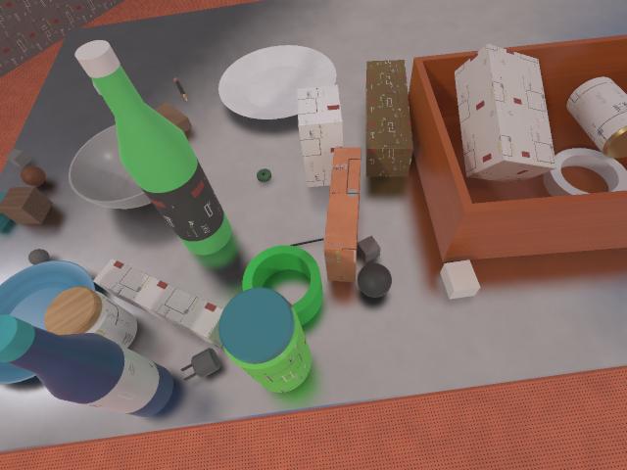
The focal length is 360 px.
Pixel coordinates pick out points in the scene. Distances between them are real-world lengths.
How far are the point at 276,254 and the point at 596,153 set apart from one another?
0.51m

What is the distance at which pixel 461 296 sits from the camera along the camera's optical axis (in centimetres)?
47.3

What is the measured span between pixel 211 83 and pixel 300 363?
0.65 meters

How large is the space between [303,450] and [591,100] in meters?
1.05

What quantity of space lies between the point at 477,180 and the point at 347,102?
29.3 cm

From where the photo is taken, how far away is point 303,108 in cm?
50.7

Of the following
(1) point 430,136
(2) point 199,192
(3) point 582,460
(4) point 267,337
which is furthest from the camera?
(3) point 582,460

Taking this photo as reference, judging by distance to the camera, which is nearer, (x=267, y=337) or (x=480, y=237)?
(x=267, y=337)

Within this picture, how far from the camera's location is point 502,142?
1.482 ft

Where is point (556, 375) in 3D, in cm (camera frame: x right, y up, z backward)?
(28.5, -16.5, -42.3)

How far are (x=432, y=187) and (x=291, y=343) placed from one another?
323 mm

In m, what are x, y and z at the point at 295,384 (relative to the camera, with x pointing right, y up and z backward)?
(-0.021, -0.172, -0.416)

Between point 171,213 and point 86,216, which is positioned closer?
point 171,213

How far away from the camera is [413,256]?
1.692 ft

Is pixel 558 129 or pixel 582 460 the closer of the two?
pixel 558 129

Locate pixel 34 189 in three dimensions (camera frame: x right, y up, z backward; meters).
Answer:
(-0.460, 0.075, -0.595)

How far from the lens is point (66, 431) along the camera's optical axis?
0.43 metres

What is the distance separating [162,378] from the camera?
1.392 ft

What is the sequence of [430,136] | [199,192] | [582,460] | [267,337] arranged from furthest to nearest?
[582,460] → [430,136] → [199,192] → [267,337]

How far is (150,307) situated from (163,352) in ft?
0.21

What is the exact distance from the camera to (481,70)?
48.7 cm

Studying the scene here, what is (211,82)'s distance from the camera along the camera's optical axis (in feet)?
2.56

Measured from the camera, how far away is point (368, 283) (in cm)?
45.7
